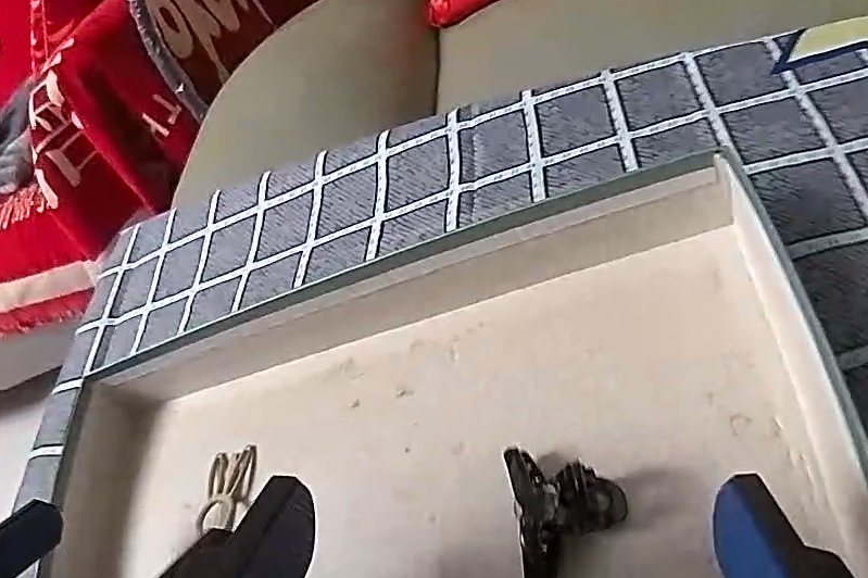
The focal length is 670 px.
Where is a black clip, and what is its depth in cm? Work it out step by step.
Location: (557, 512)
Endpoints: (518, 522), (627, 504)
Apparent size = √((627 - 518)² + (522 - 504)²) = 110 px
Physical size ≈ 3.0 cm
Depth = focal length × physical size / apparent size = 670 × 3.0 / 110 = 18.3 cm
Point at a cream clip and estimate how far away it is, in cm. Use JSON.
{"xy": [228, 491], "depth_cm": 23.5}
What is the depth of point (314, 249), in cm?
30.9
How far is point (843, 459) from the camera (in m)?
0.145
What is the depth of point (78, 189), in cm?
70.3
